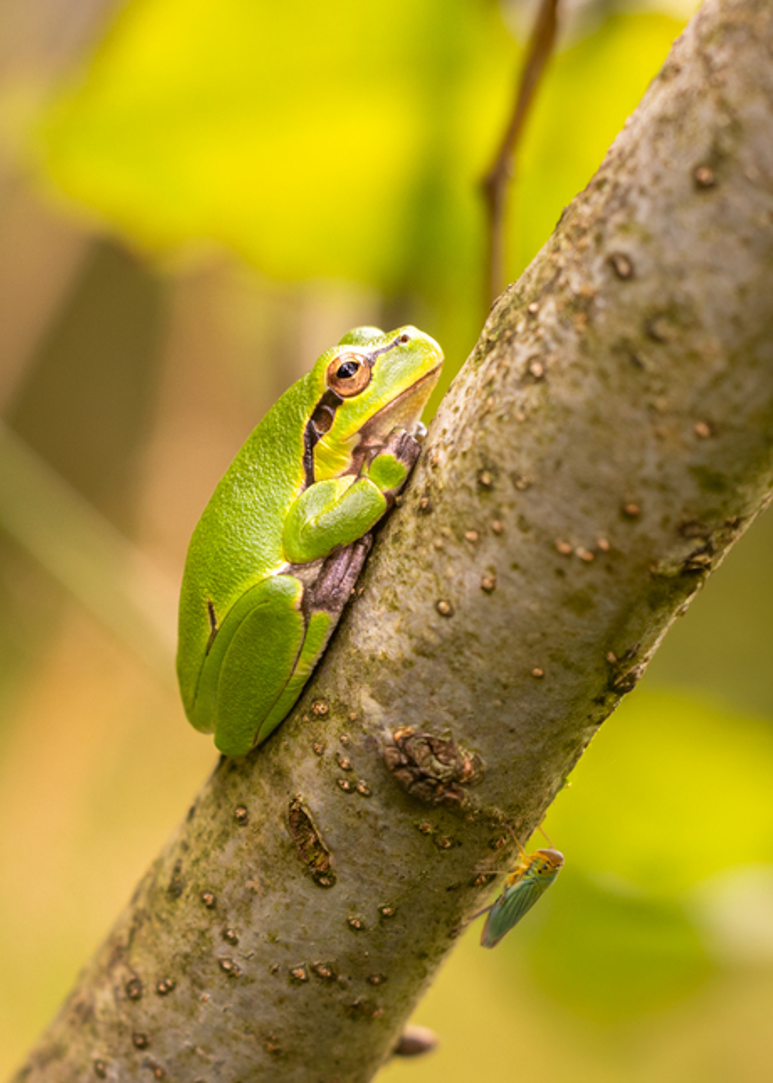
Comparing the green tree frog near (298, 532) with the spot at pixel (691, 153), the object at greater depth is the green tree frog near (298, 532).
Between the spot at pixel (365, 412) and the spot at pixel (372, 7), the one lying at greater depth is the spot at pixel (372, 7).
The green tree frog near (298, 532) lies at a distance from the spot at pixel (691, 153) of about 5 cm.
